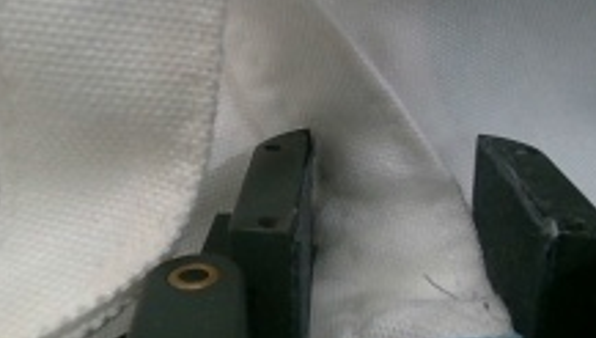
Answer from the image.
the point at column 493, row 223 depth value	0.092 meters.
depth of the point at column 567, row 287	0.074 meters.
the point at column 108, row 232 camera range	0.088 meters.
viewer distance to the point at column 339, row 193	0.101 meters.
